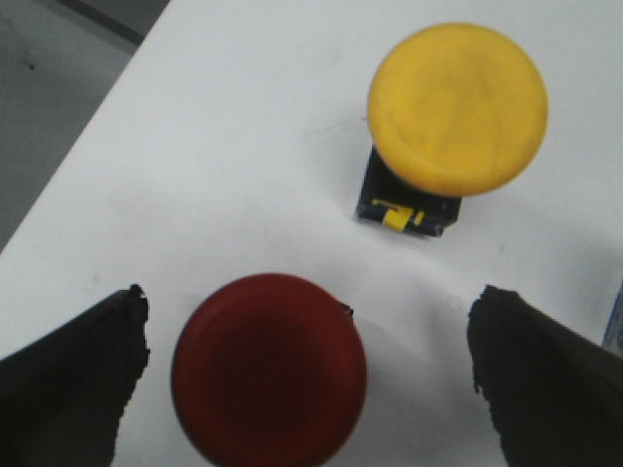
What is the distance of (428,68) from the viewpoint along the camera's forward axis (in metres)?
0.104

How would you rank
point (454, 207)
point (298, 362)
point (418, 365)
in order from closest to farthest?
point (298, 362), point (454, 207), point (418, 365)

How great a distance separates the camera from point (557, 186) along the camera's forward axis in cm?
17.5

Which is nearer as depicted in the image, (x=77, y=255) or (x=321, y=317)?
(x=321, y=317)

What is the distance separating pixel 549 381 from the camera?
7.9 centimetres

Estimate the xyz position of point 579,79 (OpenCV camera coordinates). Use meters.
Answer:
(0.102, -0.050, 0.183)

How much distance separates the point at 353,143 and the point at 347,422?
110mm

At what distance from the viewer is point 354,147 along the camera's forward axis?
0.588 ft

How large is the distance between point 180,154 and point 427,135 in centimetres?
10.9

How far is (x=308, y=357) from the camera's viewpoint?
0.093 metres

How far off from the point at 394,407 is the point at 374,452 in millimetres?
16

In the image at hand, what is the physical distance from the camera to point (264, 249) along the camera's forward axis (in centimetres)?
17.3

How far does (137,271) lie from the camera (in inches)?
6.77

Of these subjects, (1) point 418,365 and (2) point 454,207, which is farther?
(1) point 418,365

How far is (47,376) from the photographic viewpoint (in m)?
0.070

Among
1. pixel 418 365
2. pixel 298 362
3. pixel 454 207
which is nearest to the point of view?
pixel 298 362

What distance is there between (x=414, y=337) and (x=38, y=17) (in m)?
1.145

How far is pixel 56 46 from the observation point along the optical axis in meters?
1.006

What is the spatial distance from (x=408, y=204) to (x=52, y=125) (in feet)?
3.363

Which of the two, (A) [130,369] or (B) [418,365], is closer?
(A) [130,369]

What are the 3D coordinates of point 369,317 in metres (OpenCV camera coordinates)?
(0.020, 0.037, 0.167)

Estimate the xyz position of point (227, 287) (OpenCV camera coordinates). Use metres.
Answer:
(-0.017, 0.016, 0.098)

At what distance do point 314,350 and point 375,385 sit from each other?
80 mm
